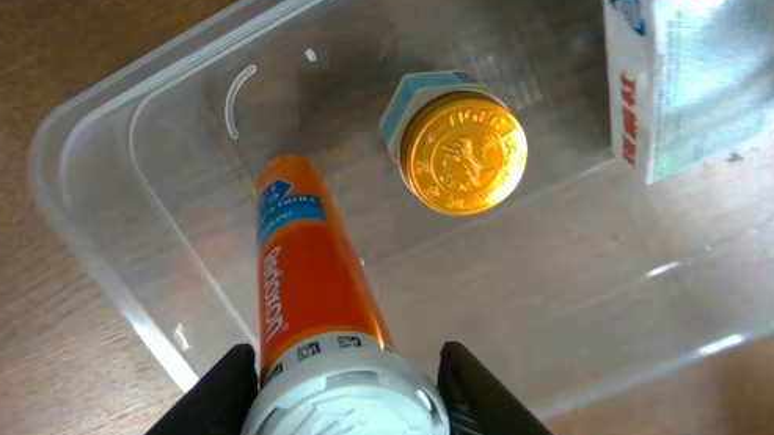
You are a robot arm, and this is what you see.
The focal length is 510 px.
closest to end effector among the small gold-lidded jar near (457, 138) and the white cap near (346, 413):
the white cap
